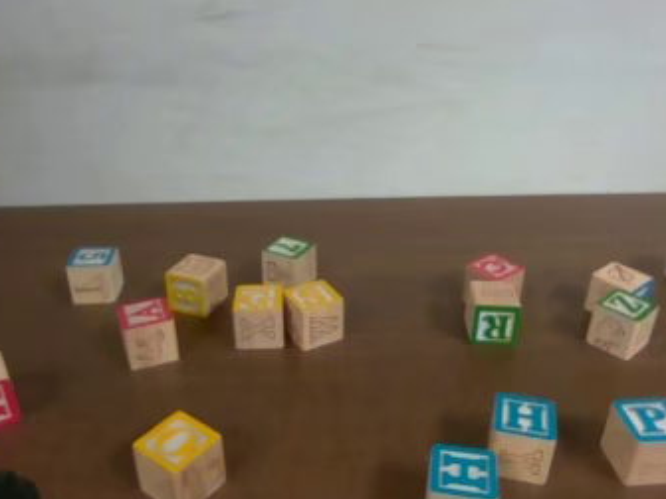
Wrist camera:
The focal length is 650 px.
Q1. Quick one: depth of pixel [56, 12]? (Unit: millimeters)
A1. approx. 542 mm

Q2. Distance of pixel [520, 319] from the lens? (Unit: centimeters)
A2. approx. 41.2 cm

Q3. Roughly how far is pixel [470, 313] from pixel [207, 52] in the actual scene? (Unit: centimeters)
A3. approx. 32.5 cm

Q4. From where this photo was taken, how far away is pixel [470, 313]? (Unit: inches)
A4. approx. 16.5 in

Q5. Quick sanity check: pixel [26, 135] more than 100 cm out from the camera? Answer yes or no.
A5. no

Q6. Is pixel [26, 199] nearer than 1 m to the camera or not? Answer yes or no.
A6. yes

